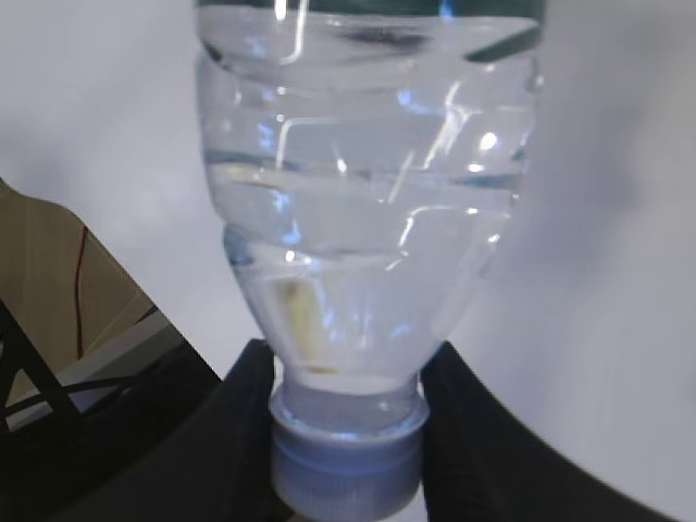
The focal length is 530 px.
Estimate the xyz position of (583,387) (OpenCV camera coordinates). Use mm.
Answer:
(132, 83, 305)

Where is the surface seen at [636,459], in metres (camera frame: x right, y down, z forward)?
(0.159, 0.121, 0.297)

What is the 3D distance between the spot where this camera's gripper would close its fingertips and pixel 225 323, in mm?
252

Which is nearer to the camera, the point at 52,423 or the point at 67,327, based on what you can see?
the point at 52,423

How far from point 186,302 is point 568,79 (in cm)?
27.9

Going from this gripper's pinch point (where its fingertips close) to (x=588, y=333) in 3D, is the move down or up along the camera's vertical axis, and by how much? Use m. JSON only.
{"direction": "down", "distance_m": 0.027}

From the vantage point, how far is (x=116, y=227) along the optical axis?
1.246 feet

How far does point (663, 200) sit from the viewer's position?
298 millimetres

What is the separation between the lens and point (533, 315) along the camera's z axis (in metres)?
0.312

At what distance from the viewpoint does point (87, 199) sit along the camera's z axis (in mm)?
388

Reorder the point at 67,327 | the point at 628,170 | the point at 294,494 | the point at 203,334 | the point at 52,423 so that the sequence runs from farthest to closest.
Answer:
the point at 67,327 → the point at 52,423 → the point at 203,334 → the point at 628,170 → the point at 294,494

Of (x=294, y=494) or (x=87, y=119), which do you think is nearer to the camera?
(x=294, y=494)

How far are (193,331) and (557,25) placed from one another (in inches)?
11.74

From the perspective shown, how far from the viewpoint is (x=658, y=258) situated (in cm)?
29.8

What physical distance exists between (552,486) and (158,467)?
5.0cm

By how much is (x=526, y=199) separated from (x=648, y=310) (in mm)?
90

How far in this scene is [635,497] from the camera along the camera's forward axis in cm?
29.7

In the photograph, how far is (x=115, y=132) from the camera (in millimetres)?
384

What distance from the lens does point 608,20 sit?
0.307m

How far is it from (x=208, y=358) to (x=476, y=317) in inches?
7.05

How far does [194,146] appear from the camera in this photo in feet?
1.206

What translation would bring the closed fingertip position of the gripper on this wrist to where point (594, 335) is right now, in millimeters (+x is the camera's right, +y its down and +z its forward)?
(140, 28, 183)

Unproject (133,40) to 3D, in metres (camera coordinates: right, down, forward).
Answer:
(-0.154, -0.142, 0.382)

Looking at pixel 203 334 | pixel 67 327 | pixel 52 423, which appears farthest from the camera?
pixel 67 327

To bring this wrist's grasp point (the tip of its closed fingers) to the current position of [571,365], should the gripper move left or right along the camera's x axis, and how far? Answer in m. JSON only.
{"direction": "right", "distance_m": 0.128}

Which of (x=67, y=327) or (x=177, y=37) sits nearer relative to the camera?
(x=177, y=37)

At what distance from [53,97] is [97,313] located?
3.195 ft
